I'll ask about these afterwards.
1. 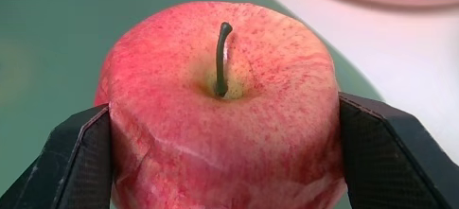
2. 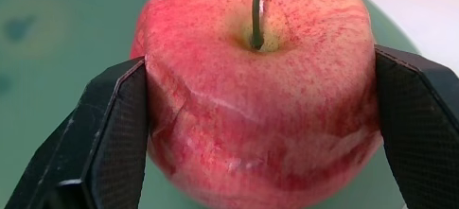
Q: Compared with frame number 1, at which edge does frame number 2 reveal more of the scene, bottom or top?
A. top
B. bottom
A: B. bottom
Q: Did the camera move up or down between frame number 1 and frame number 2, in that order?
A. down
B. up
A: A. down
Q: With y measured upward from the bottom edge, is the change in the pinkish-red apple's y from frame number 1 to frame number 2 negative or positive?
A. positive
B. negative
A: A. positive
